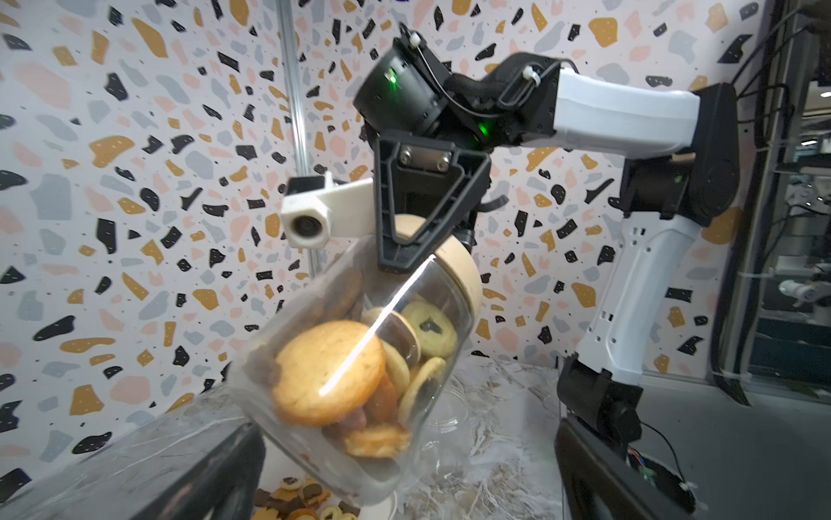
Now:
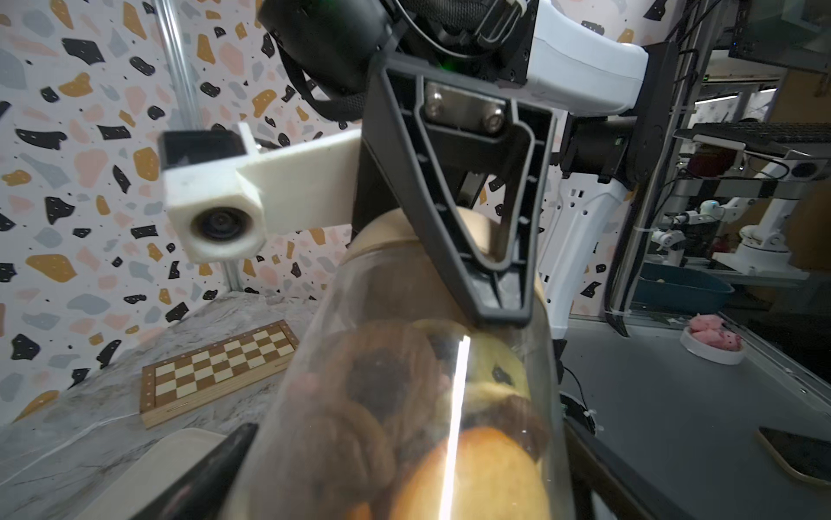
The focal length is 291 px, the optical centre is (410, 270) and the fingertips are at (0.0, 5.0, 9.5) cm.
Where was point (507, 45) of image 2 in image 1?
[527, 106]
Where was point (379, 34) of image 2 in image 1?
[426, 107]
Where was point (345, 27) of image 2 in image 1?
[401, 105]
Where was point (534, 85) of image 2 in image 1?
[565, 134]
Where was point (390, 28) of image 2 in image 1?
[436, 102]
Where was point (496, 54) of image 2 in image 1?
[516, 113]
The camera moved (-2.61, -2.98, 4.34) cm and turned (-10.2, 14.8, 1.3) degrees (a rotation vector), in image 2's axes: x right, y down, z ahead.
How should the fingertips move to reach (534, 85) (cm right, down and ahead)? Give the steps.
In image 1: (565, 134)
Lens distortion: small
Without the rotation = (565, 134) rotated by (10.2, -14.8, -1.3) degrees = (485, 80)
Disparity in x = 485 − 534 = -49 px
Pixels from centre = 485 − 410 = 75 px
Depth = (focal length × move right − pixels from centre × move ahead) ÷ disparity = (291 × (-2.61) − 75 × 4.34) ÷ (-49) = (-759.51 − 325.5) ÷ (-49) = -1085.01 ÷ (-49) = 22.1 cm
Right of the camera ≈ 9.5 cm
Down from the camera ≈ -13.1 cm
From the fingertips = (right, down, depth) − fingertips = (9.5, -13.1, 22.1) − (0.0, 5.0, 9.5) = (9.5, -18.1, 12.6) cm
Would the fingertips close on that exact spot? no
